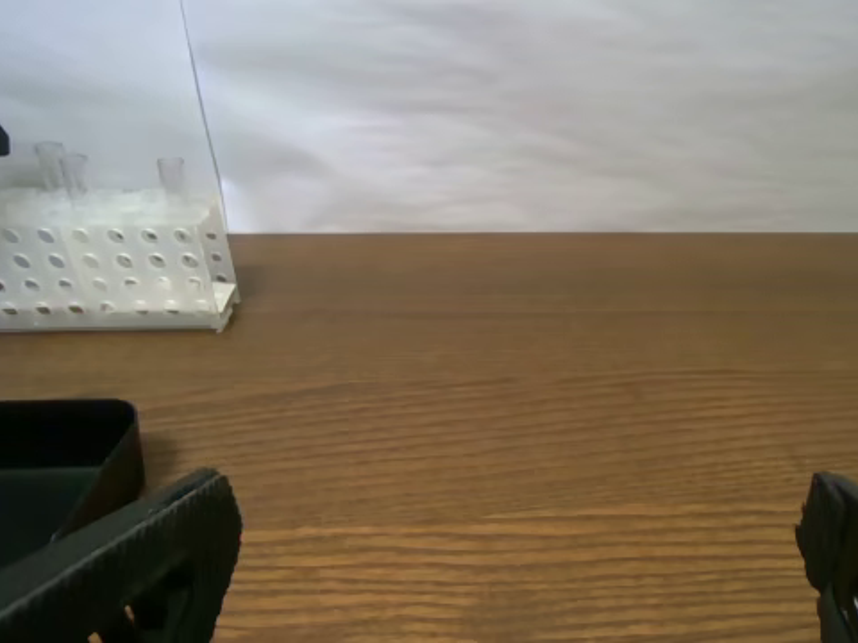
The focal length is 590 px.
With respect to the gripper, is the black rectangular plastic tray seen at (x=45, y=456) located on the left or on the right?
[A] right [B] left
[B]
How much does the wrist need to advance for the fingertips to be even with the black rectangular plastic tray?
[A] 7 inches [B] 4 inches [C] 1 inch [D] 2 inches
[A]
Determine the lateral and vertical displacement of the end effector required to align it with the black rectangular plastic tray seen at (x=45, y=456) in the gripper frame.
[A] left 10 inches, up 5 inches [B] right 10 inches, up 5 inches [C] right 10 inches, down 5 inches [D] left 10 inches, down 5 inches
[D]
